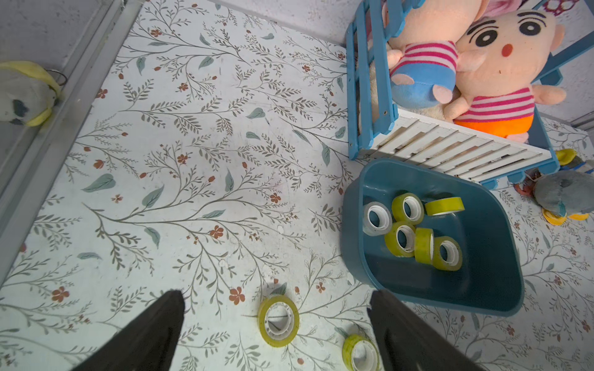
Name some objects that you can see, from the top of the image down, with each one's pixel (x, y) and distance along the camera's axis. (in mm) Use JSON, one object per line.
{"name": "plush doll", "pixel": [424, 60], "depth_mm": 294}
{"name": "plush doll", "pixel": [498, 98], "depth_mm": 310}
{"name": "yellow tape roll", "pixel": [451, 205], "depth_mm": 320}
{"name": "yellow tape roll", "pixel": [415, 206], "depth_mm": 335}
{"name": "white tape roll", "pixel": [385, 223], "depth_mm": 310}
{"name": "yellow tape roll", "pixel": [390, 238], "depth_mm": 308}
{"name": "yellow tape roll", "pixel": [424, 242], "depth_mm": 293}
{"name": "yellow tape roll", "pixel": [453, 262], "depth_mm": 317}
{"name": "teal plastic bin", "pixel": [489, 280], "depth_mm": 316}
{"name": "yellow tape roll", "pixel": [278, 317], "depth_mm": 252}
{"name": "yellow tape roll", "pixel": [359, 353], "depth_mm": 258}

